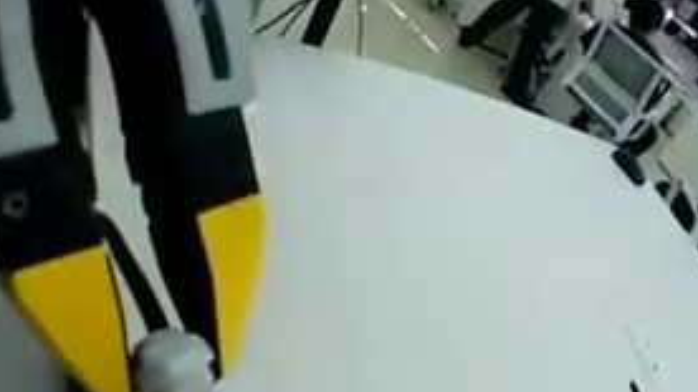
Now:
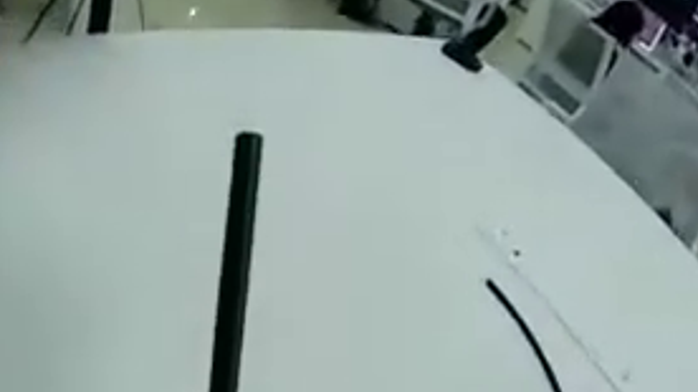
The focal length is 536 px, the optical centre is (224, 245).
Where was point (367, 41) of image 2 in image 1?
[550, 127]
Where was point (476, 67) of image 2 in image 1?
[639, 180]
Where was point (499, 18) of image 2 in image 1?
[649, 136]
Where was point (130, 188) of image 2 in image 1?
[351, 203]
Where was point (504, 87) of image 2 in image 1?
[659, 206]
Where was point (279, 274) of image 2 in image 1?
[472, 325]
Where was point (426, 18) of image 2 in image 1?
[582, 118]
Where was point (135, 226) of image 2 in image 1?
[354, 240]
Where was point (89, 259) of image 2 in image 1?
[311, 259]
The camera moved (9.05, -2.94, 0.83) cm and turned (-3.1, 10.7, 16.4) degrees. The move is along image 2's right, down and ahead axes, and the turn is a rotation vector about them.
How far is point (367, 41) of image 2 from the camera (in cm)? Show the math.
Same point in image 1: (550, 127)
Lens distortion: too large to triangulate
Depth ≈ 92.0 cm
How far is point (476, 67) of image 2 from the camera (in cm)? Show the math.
Same point in image 1: (639, 180)
Lens distortion: too large to triangulate
Depth ≈ 99.1 cm
